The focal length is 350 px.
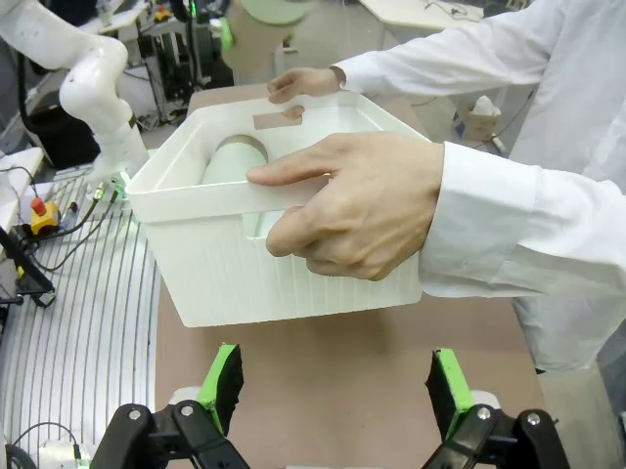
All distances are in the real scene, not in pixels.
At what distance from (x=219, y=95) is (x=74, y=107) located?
44.6 centimetres

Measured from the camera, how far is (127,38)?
70.85 inches

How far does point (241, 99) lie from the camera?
2.957 ft

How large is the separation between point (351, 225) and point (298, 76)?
1.262 ft

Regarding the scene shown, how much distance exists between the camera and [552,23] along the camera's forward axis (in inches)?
14.48

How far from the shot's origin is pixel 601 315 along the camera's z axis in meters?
0.405

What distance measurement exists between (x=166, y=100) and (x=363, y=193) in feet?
8.380

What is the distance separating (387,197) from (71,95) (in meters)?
0.678

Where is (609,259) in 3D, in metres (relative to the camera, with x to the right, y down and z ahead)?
(0.217, 0.009, 0.192)

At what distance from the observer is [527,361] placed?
489 mm

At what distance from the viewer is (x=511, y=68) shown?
0.463 m

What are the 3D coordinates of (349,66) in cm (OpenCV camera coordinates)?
(5.7, -28.1, 49.7)

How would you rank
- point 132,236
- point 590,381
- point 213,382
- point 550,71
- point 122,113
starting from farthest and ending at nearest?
point 590,381, point 132,236, point 122,113, point 550,71, point 213,382

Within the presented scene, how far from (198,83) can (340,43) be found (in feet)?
5.409

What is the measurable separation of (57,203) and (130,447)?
107.1 centimetres

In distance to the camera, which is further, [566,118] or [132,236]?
[132,236]

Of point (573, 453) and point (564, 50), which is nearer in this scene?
point (564, 50)

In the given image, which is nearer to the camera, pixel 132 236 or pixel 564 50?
pixel 564 50

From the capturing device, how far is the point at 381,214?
202 millimetres

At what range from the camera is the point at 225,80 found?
7.738ft

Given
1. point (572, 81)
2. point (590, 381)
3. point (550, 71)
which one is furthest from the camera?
point (590, 381)

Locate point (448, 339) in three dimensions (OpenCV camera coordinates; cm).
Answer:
(21.5, 14.7, 51.8)

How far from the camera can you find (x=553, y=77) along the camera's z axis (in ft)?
1.324
